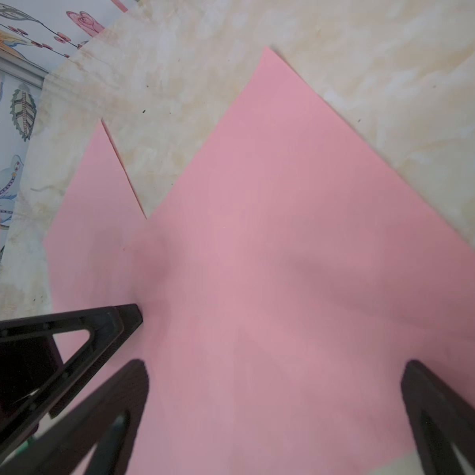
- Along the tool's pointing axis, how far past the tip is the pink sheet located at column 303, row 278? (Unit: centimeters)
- 4.2 cm.
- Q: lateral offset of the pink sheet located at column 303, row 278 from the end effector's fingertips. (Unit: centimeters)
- Right by 1.3 cm.
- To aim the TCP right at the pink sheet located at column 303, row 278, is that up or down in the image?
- Up.
